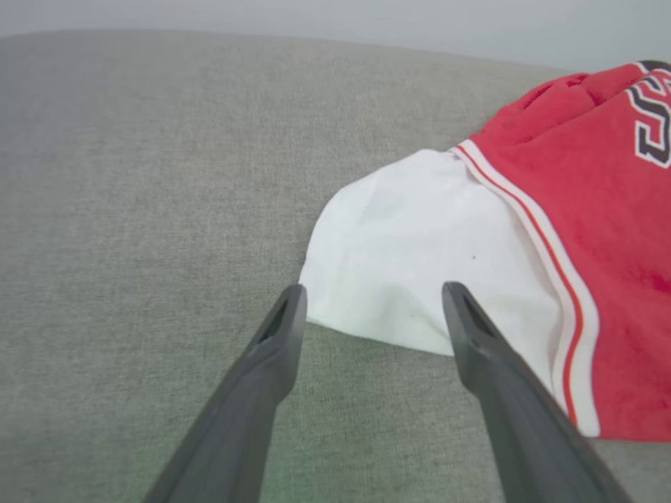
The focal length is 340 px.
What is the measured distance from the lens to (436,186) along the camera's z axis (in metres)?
0.178

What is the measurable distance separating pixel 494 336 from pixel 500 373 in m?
0.011

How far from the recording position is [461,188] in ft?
0.584

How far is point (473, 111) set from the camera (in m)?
0.244

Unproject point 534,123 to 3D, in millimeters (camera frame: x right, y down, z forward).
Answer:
(125, -81, 202)

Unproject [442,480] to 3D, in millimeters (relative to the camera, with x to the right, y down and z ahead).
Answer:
(40, 87, 127)

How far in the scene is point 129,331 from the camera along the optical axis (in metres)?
0.151

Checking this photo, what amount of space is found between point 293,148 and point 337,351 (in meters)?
0.125

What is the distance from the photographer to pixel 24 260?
0.554ft

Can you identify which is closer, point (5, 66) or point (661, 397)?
point (661, 397)

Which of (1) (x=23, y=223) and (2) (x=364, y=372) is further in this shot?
(1) (x=23, y=223)

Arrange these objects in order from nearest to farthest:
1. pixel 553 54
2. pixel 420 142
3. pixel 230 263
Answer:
pixel 230 263, pixel 420 142, pixel 553 54

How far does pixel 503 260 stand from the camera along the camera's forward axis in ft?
0.528

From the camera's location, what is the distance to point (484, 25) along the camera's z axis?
0.392 meters

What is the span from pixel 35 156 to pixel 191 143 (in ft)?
0.274

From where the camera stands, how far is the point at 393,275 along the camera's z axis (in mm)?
156

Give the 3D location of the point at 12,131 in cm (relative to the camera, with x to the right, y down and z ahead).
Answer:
(-19.2, -7.2, 21.6)

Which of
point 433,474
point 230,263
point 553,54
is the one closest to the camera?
point 433,474

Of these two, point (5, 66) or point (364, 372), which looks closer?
point (364, 372)

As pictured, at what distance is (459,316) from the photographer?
0.086m

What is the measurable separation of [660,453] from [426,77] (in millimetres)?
279

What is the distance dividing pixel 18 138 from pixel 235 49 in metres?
0.155

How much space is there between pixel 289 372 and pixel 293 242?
0.094 meters
